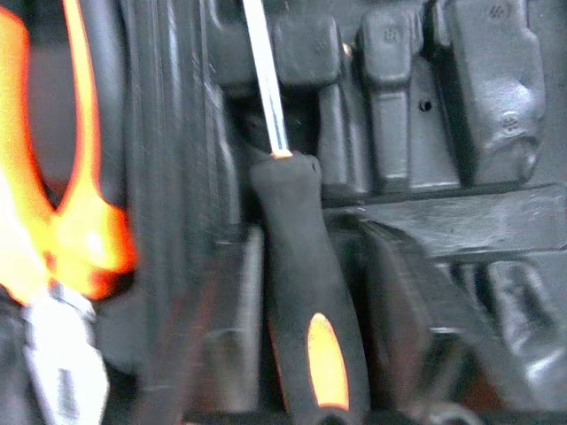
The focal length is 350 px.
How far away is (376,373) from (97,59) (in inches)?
4.25

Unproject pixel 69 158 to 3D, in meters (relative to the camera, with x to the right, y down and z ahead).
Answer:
(-0.061, -0.016, 0.100)

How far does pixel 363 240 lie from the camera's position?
91mm

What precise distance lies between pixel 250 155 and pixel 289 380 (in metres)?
0.057

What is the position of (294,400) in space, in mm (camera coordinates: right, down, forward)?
(3, 43, 79)

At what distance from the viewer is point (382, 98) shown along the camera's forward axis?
95mm

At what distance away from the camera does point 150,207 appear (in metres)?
0.092

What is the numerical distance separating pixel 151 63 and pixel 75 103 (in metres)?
0.026

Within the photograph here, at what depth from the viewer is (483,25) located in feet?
0.296

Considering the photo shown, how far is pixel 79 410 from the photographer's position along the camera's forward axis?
95 millimetres

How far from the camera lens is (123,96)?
0.095 meters

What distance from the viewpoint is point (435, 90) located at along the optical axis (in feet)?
0.323

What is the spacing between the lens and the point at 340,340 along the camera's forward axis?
7.9 centimetres

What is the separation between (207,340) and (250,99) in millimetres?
63

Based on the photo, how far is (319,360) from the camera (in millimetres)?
78

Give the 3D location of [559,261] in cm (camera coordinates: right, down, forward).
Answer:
(7.3, 1.3, 9.1)

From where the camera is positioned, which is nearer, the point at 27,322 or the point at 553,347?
the point at 553,347

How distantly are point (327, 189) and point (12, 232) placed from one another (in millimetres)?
89
